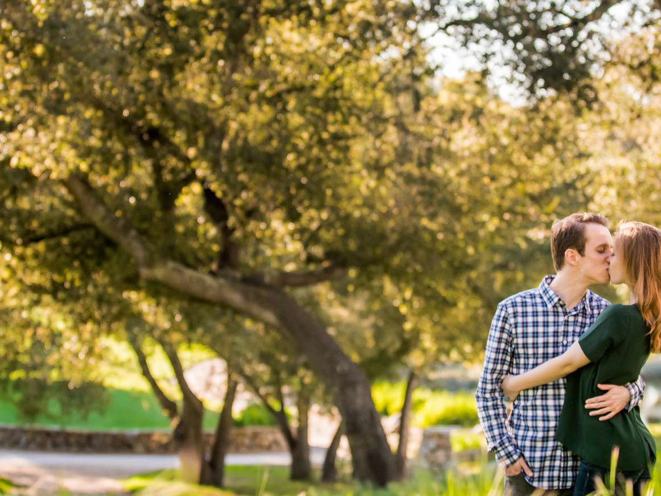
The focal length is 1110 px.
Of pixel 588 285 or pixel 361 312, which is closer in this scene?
pixel 588 285

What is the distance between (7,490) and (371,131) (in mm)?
10404

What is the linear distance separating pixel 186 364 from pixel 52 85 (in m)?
18.3

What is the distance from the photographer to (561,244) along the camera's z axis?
4.47 m

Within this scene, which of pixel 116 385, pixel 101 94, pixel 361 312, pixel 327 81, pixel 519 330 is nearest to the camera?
pixel 519 330

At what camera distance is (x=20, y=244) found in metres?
14.8

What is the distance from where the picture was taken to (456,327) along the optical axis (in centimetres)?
1874

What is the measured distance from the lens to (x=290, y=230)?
1489 centimetres

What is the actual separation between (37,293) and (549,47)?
8025mm

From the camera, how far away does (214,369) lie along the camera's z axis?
30317 mm

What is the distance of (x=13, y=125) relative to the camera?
1316 cm

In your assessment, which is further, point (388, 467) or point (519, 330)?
point (388, 467)

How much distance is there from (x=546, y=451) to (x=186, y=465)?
20.6 meters

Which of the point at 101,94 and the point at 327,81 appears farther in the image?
the point at 327,81

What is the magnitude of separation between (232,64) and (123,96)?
2.07 m

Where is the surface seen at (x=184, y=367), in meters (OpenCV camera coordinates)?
(-3.58, 2.92, 27.71)

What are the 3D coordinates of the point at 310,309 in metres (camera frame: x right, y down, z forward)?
(-0.39, 1.20, 22.09)

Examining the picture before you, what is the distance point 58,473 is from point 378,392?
1462 centimetres

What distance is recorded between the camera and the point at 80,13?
10.9 meters

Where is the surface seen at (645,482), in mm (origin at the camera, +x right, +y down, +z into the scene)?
(1205, 894, 4284)

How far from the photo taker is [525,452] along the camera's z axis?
4404 mm

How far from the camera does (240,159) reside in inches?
521

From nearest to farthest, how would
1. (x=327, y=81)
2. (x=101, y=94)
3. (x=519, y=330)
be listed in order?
1. (x=519, y=330)
2. (x=101, y=94)
3. (x=327, y=81)
